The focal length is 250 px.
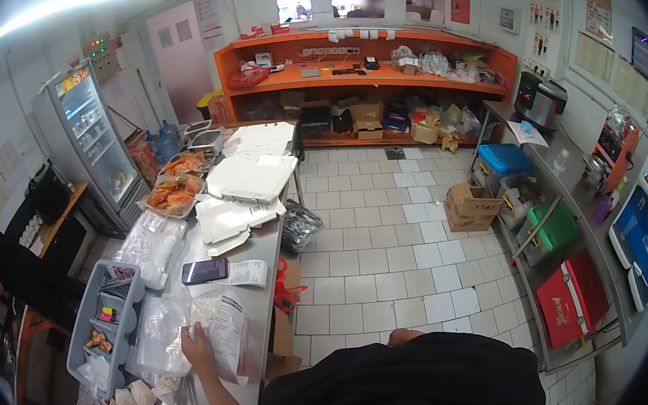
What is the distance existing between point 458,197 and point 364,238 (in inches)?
31.41

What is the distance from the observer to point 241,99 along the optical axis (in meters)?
2.16

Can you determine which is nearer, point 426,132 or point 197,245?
point 197,245

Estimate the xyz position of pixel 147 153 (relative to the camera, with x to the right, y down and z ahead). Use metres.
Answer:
(-1.832, -0.480, 2.013)

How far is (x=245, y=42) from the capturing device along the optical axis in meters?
1.97

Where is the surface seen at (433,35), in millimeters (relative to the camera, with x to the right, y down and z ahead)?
(1105, -1605, 1811)

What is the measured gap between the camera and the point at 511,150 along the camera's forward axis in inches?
67.03

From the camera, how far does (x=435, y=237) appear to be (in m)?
1.75

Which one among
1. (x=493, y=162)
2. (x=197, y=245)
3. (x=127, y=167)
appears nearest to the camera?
(x=197, y=245)

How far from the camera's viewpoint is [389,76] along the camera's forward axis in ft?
6.55

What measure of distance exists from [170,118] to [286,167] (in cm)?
271.9

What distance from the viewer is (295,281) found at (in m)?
1.24

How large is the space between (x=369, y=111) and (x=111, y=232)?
3.22 meters

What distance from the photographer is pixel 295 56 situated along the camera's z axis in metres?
2.43

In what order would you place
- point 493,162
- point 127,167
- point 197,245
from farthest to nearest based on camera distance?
point 127,167 → point 493,162 → point 197,245

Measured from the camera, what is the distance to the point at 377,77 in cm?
198.3

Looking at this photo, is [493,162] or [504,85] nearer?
[493,162]

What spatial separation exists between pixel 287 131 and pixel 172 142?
7.342 feet

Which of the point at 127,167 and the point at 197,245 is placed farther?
the point at 127,167

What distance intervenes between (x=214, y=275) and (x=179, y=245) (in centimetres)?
23.1

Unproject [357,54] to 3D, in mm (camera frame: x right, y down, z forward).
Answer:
(392, -1647, 2368)

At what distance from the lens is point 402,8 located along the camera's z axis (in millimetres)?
2069

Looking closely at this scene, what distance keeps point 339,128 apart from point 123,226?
8.015 ft
